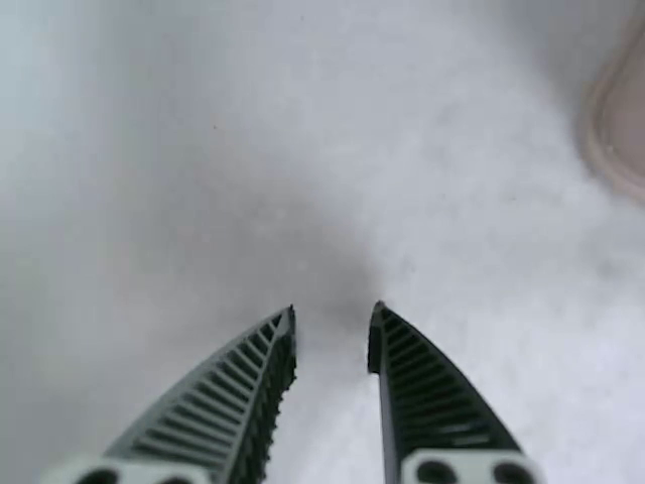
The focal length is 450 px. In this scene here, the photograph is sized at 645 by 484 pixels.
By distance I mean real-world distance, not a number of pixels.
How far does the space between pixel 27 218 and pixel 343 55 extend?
110mm

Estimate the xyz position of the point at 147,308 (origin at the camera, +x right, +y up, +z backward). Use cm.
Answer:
(-5.4, -2.0, -14.2)

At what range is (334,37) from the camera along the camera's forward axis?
133 millimetres

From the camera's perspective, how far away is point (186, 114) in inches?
5.44

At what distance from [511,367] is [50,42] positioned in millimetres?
170

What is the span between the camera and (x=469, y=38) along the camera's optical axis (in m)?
0.13

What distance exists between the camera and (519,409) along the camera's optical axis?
131mm

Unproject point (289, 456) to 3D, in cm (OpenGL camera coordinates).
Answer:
(-1.0, -6.5, -13.9)

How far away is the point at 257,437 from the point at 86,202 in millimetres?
96

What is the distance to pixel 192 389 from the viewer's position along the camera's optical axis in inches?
3.52

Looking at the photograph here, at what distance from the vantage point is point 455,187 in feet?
0.43

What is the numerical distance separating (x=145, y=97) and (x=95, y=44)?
0.075 feet

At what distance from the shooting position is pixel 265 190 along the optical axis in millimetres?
137

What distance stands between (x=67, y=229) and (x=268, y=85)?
77mm

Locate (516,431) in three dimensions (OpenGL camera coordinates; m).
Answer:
(0.056, -0.054, -0.132)

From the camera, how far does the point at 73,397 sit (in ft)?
0.48

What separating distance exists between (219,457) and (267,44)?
0.363ft

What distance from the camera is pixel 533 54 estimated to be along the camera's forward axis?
127 millimetres
